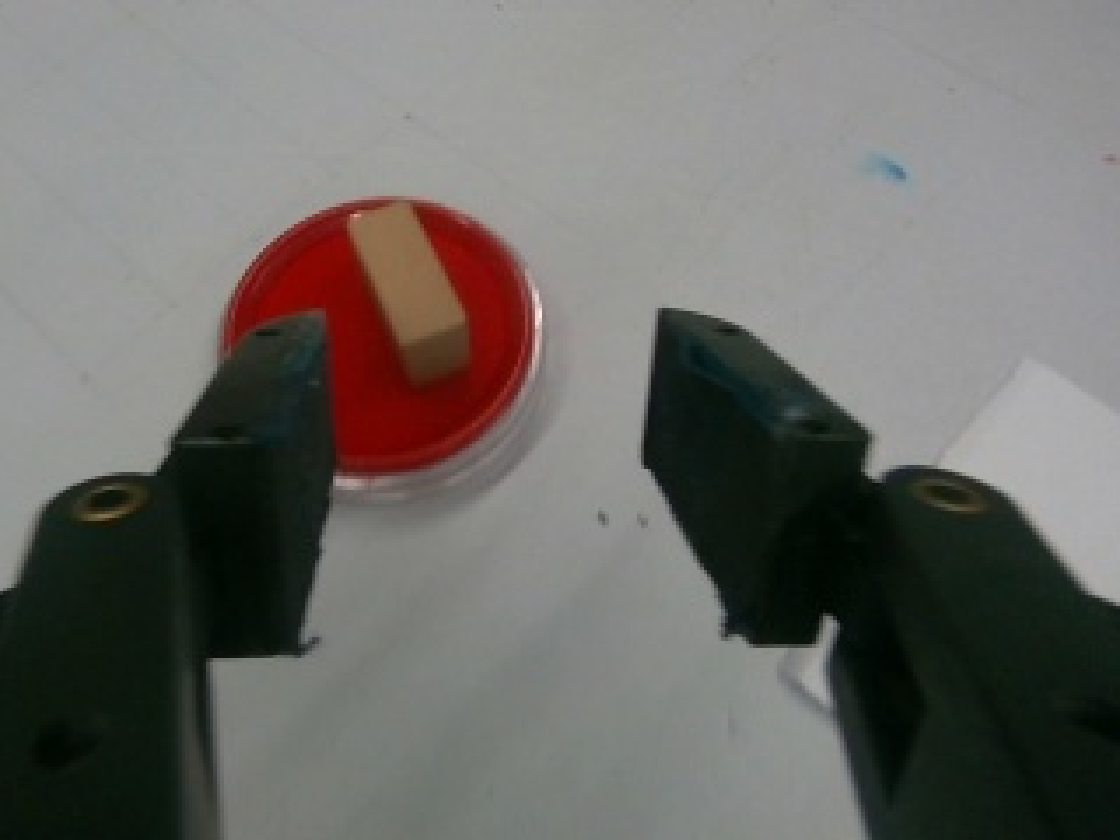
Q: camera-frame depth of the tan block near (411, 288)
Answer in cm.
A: 16.1 cm.
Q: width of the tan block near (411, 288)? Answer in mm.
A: 16 mm.
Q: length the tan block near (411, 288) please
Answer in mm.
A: 40 mm.
